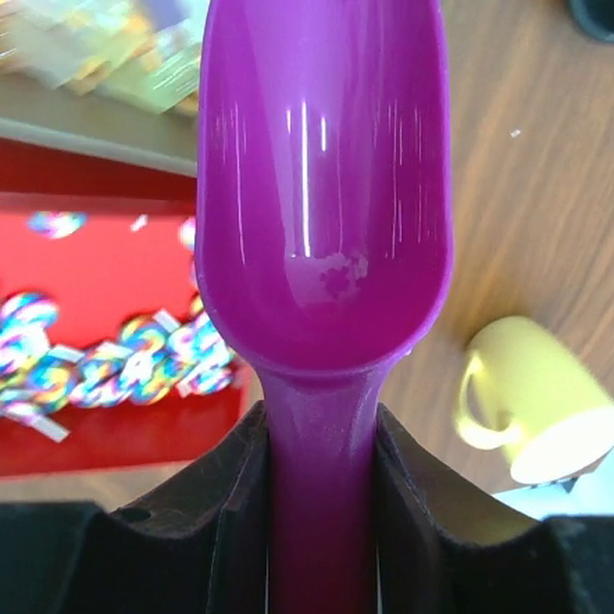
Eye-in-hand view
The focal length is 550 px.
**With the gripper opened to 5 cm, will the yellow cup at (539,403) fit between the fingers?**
Nope

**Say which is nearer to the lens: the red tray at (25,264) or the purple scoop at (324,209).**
purple scoop

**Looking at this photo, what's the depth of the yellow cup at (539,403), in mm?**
351

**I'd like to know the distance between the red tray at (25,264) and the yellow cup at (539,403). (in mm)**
311

